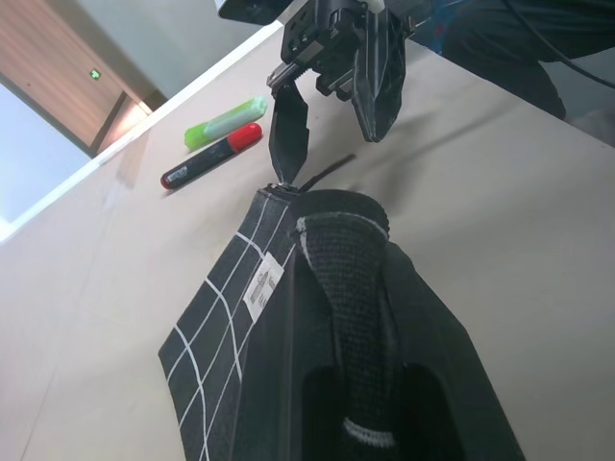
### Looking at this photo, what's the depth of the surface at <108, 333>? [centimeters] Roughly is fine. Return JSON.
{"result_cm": 32}

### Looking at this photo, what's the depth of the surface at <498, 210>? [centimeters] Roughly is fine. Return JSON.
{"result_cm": 17}

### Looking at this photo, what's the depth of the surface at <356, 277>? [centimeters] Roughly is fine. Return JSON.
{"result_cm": 7}

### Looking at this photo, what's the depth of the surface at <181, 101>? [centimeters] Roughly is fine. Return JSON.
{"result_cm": 68}

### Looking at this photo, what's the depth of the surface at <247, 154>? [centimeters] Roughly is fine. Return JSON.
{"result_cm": 38}

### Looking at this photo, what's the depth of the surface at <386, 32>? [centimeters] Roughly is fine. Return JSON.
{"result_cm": 18}

